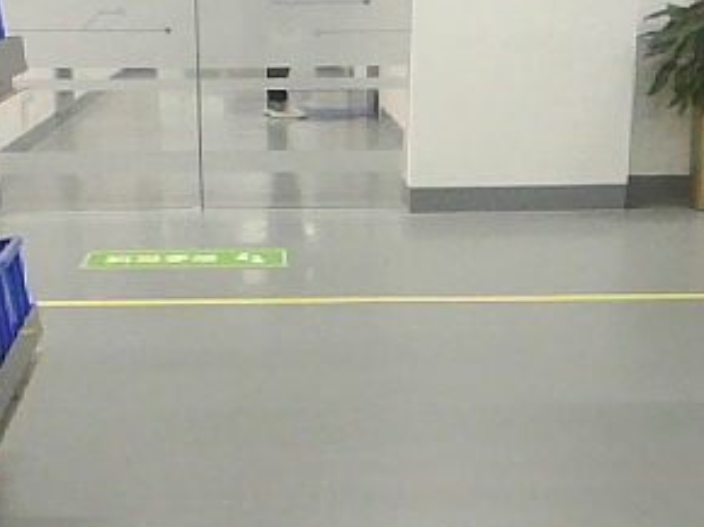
I'm trying to tell which is farther from the camera, the point at (695, 389) or the point at (622, 455). Answer in a sentence.
Answer: Of the point at (695, 389) and the point at (622, 455), the more remote from the camera is the point at (695, 389).
I'm trying to tell which is farther from the camera, the point at (394, 465) or the point at (10, 66). Answer in a sentence.
Answer: Of the point at (394, 465) and the point at (10, 66), the more remote from the camera is the point at (394, 465).
I'm trying to tell which is farther from the camera, the point at (489, 331) or the point at (178, 477). Answer in a sentence.
Answer: Of the point at (489, 331) and the point at (178, 477), the more remote from the camera is the point at (489, 331).
